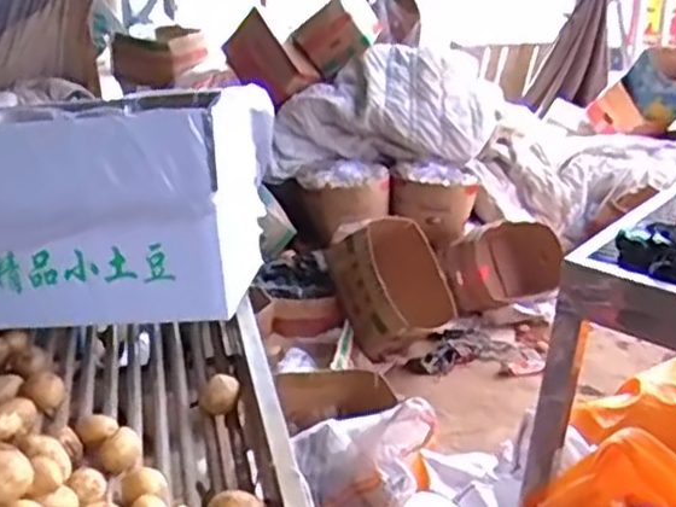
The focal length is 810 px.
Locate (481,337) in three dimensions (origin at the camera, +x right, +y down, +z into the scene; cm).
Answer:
(46.6, 27.3, 264.1)

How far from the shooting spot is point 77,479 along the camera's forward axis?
0.880m

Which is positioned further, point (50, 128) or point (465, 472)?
point (465, 472)

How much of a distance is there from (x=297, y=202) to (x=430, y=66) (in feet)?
2.292

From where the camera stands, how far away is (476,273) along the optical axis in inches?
104.01

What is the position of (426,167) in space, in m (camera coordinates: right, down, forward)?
(0.303, -0.294, 2.765)

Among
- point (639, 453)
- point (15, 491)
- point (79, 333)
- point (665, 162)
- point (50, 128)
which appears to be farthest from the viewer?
point (665, 162)

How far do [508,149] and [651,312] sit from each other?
152.8 cm

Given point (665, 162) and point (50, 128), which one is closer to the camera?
point (50, 128)

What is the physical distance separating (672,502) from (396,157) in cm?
163.8

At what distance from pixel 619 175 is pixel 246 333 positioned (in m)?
1.840

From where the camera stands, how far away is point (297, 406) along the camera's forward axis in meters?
2.305

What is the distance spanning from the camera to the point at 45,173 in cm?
102.9

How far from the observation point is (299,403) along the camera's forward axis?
2305mm

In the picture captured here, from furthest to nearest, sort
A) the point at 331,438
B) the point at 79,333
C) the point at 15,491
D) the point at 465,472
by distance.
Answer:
the point at 465,472, the point at 331,438, the point at 79,333, the point at 15,491

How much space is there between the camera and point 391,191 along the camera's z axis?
2780 millimetres

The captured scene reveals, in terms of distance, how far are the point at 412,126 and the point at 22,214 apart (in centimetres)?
181.8

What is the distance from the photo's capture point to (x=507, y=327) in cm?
265.4

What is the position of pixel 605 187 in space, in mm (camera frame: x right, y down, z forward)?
(873, -215, 2652)

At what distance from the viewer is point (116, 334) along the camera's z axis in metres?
1.166

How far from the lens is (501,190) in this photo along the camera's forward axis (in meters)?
2.753

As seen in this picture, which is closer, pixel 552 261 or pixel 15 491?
pixel 15 491

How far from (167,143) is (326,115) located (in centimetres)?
192.4
